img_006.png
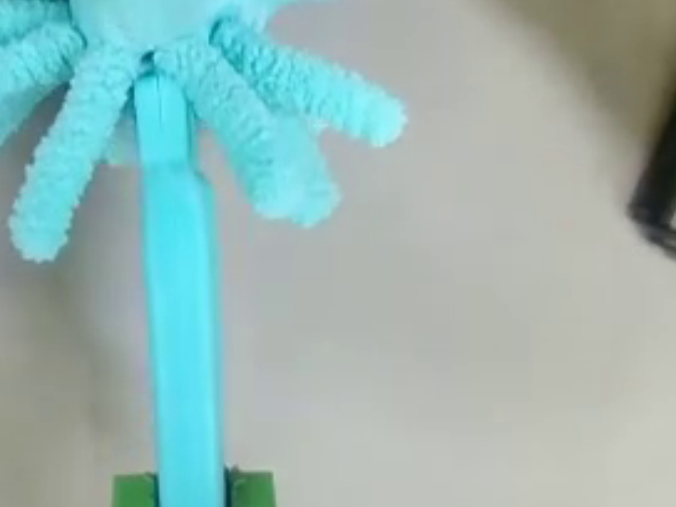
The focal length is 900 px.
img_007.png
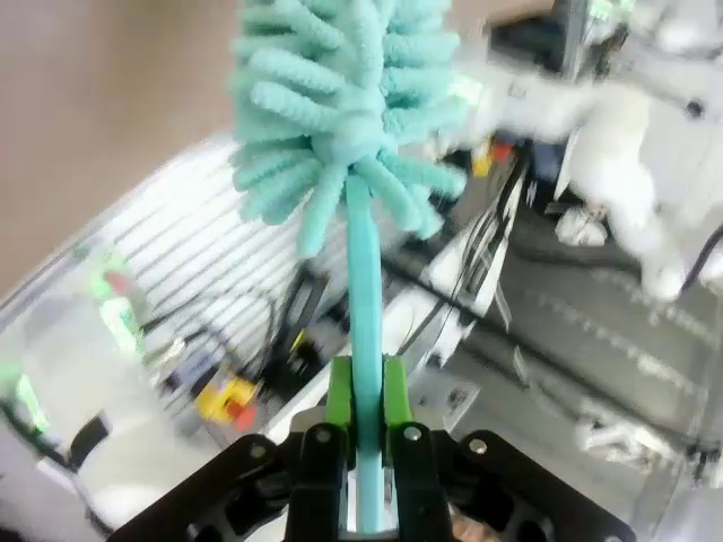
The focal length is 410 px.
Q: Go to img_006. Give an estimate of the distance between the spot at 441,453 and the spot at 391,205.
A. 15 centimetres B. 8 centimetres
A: B. 8 centimetres
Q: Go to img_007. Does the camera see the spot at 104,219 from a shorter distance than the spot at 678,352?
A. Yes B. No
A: A. Yes
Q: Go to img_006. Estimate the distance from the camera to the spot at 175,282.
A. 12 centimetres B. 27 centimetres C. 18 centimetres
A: A. 12 centimetres
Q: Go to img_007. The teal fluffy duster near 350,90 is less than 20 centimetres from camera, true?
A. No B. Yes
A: B. Yes
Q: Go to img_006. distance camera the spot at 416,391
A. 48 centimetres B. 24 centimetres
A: B. 24 centimetres
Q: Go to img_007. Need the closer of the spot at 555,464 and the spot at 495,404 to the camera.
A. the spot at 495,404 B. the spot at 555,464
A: B. the spot at 555,464
